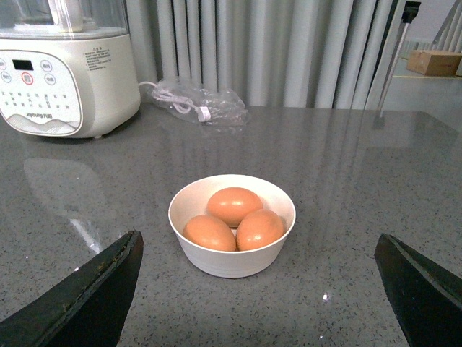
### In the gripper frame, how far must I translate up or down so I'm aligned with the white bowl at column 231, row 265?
The gripper should go 114 mm down.

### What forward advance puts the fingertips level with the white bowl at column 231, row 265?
Around 94 mm forward.

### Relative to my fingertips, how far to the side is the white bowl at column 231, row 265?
Something like 8 mm to the left.

